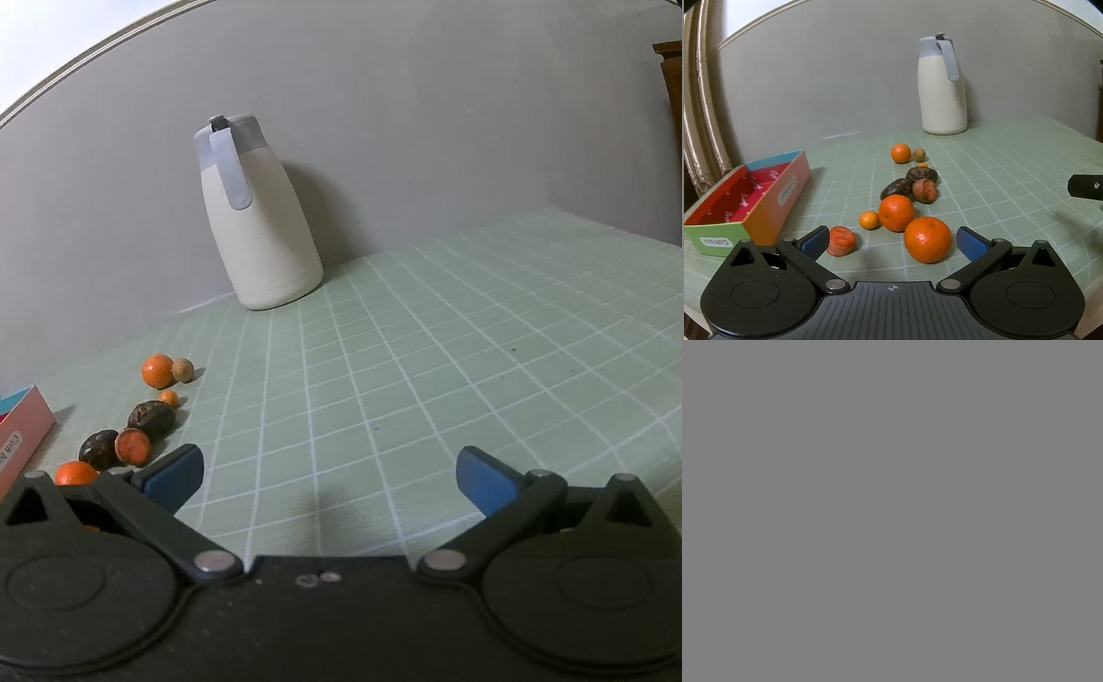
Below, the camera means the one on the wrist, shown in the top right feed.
Q1. how far is the reddish cut-looking fruit near (x=841, y=240) from the smaller orange near (x=901, y=153) in real life
Answer in mm.
A1. Approx. 221 mm

Q2. Which of these two is further from the camera: the smaller orange near (x=901, y=153), the small kumquat-like fruit near (x=869, y=220)?
A2. The smaller orange

Q3. I'd like the distance from the camera to the green checked tablecloth near (x=1011, y=167). Answer in mm.
A3. Approx. 304 mm

Q4. Find the depth of the open colourful box near (x=789, y=188). Answer in mm.
A4. Approx. 285 mm

Q5. By what amount is the grey-blue lid near (x=928, y=48) deeper than the reddish cut-looking fruit near (x=841, y=240) in mm?
A5. Approx. 223 mm

Q6. Tell me if the point at (x=936, y=103) is farther away than the point at (x=737, y=104).
A6. No

